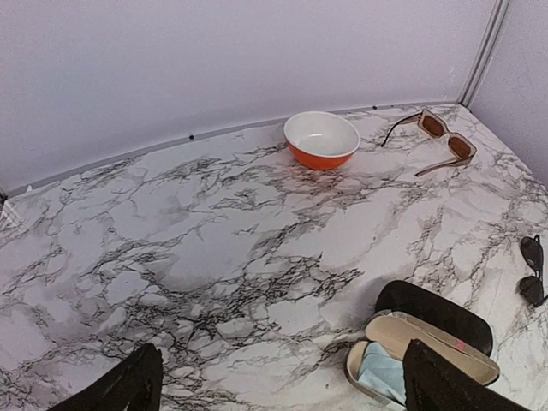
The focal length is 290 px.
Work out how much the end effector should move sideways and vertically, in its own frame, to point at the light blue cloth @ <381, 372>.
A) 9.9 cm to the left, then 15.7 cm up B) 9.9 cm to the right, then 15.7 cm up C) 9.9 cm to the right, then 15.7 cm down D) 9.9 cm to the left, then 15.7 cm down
C
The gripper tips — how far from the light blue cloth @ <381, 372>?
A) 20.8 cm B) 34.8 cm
A
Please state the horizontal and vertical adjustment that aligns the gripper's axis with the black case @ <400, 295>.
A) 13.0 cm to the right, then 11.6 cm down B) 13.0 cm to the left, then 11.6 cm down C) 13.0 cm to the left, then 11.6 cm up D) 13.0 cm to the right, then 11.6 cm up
A
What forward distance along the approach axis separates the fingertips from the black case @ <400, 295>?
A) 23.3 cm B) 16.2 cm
B
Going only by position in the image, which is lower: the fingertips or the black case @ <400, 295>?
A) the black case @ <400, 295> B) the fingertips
B
